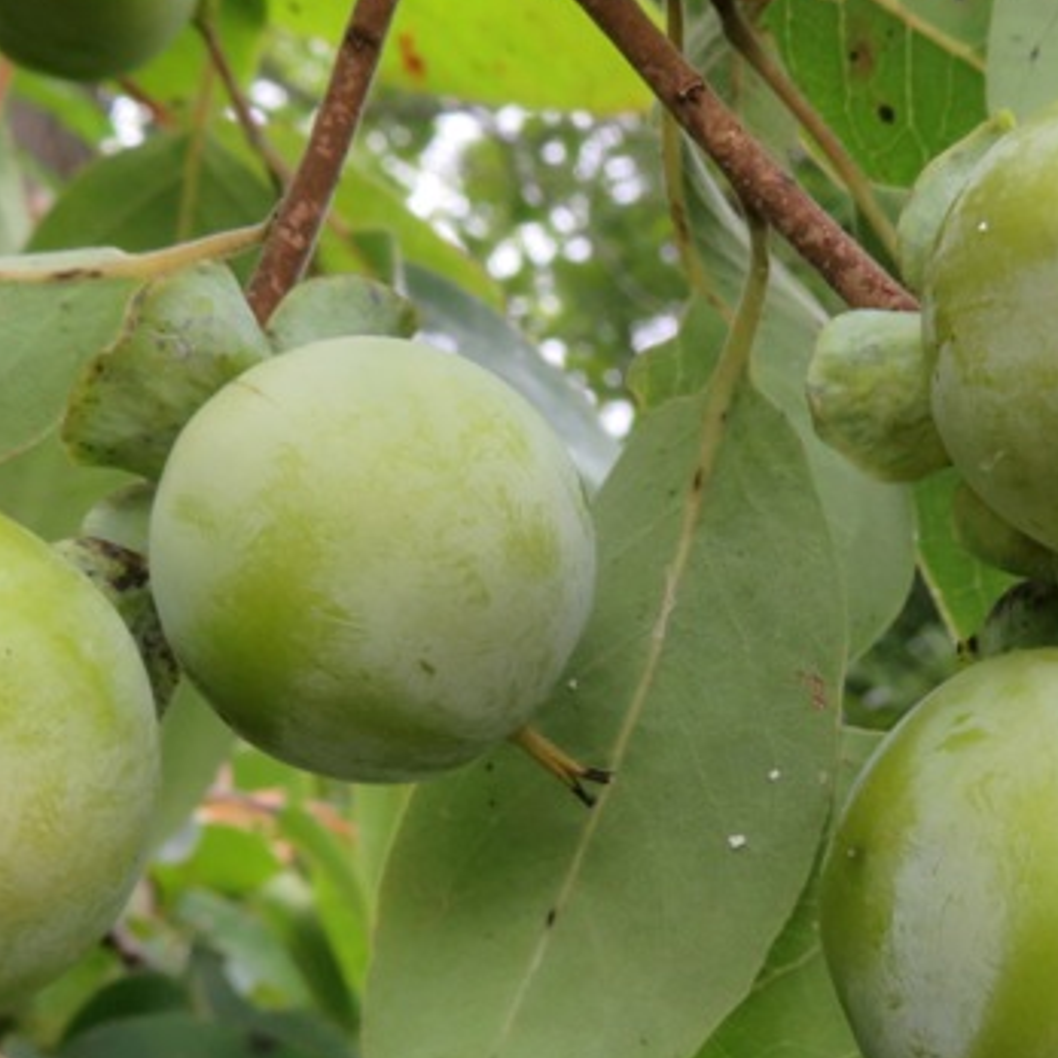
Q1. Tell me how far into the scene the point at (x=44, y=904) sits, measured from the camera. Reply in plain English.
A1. The depth is 16.5 centimetres.

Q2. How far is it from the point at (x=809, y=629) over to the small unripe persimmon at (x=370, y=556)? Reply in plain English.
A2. Just about 4.7 centimetres.

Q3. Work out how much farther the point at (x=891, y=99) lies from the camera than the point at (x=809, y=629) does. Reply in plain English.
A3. The point at (x=891, y=99) is farther by 5.5 centimetres.

